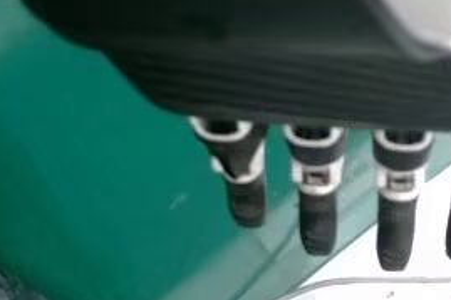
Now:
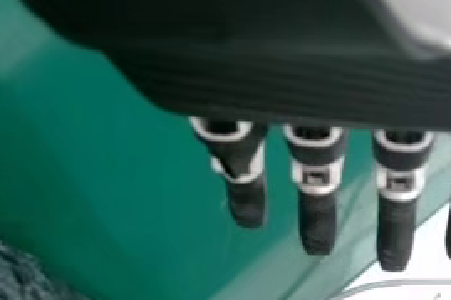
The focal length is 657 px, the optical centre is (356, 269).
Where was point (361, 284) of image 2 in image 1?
[316, 280]
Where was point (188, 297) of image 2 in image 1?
[143, 293]
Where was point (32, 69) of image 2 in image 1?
out of view
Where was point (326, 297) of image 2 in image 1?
[281, 293]
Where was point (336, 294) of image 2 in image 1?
[291, 290]
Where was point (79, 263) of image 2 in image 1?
[35, 262]
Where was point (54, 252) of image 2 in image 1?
[11, 251]
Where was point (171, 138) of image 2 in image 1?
[123, 142]
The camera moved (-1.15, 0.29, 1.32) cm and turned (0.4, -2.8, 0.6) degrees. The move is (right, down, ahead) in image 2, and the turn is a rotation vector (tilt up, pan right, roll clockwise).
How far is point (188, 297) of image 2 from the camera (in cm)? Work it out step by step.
Match in image 1: (143, 293)
Lens distortion: too large to triangulate
Depth by eye ≈ 39.5 cm
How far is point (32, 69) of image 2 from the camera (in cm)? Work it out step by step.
Match in image 1: out of view, so can't triangulate
Depth by eye ≈ 18.3 cm
